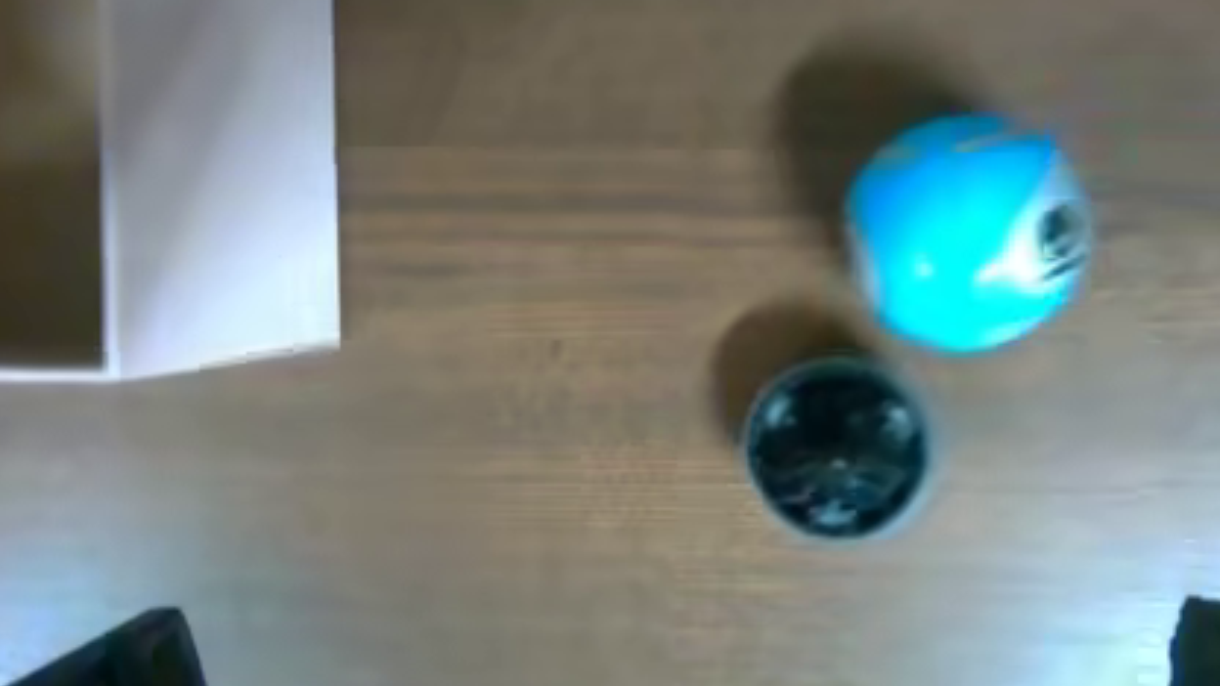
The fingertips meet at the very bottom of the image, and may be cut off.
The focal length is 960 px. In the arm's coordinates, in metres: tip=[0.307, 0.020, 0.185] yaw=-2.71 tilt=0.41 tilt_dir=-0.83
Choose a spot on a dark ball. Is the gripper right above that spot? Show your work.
Dark ball: pixel (837, 447)
Going straight down, the gripper lands at: (745, 416)
Gap right in the picture ~ 0.026 m
Gap up in the picture ~ -0.006 m
Picture right, in the arm's axes = (cos(yaw), sin(yaw)) = (cos(-2.71), sin(-2.71)) = (-0.908, -0.418)
Picture up, in the arm's axes = (-sin(yaw), cos(yaw)) = (0.418, -0.908)
Move = gap right * picture right + gap up * picture up = 0.026 * (-0.908, -0.418) + (-0.006) * (0.418, -0.908) = (-0.026, -0.005) m
New position = tip + move = (0.307, 0.020) + (-0.026, -0.005) = (0.281, 0.015) m
Length of the move = sqrt((-0.026)**2 + (-0.005)**2) = 0.026 m
Lined up (within 0.02 m)? 0.026 >= 0.02, so no
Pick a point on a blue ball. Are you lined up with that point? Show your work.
Blue ball: pixel (969, 230)
Going straight down, the gripper lands at: (745, 416)
Gap right in the picture ~ 0.054 m
Gap up in the picture ~ 0.050 m
Picture right, in the arm's axes = (cos(yaw), sin(yaw)) = (cos(-2.71), sin(-2.71)) = (-0.908, -0.418)
Picture up, in the arm's axes = (-sin(yaw), cos(yaw)) = (0.418, -0.908)
Move = gap right * picture right + gap up * picture up = 0.054 * (-0.908, -0.418) + 0.050 * (0.418, -0.908) = (-0.028, -0.068) m
New position = tip + move = (0.307, 0.020) + (-0.028, -0.068) = (0.279, -0.048) m
Length of the move = sqrt((-0.028)**2 + (-0.068)**2) = 0.074 m
Lined up (within 0.02 m)? 0.074 >= 0.02, so no
